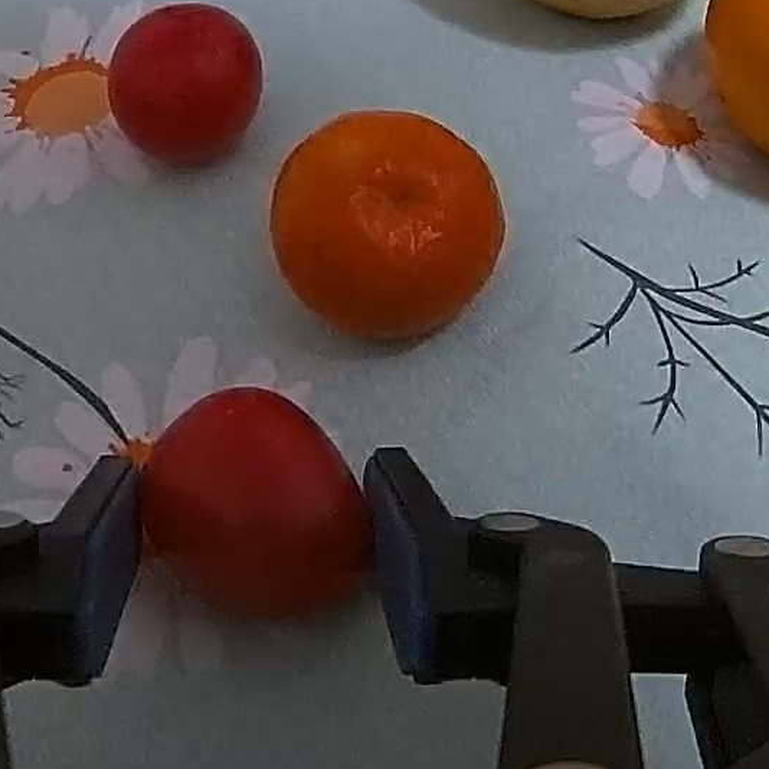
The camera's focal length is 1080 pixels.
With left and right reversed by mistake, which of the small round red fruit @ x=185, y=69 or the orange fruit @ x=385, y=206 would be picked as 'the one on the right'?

the small round red fruit

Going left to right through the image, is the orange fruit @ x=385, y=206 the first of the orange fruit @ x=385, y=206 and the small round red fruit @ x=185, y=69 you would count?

no

